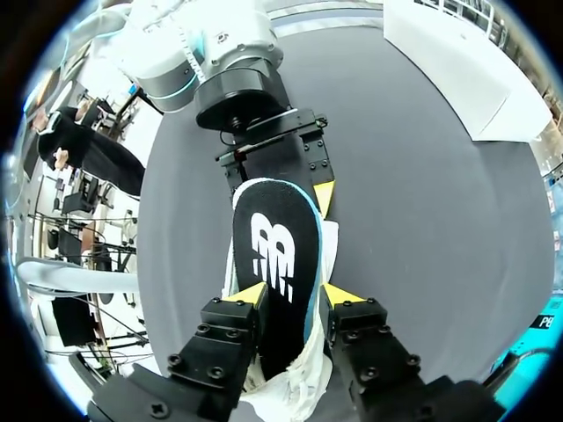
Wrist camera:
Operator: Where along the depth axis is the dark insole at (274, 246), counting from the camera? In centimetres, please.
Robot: About 10.9 centimetres
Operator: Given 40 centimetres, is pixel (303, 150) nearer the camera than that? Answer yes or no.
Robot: Yes
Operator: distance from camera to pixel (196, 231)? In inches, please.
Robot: About 10.0 inches
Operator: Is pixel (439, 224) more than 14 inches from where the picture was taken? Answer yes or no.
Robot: No
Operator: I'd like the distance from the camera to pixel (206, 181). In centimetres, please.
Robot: About 27.1 centimetres
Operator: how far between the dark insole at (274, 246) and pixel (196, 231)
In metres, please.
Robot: About 0.201 metres
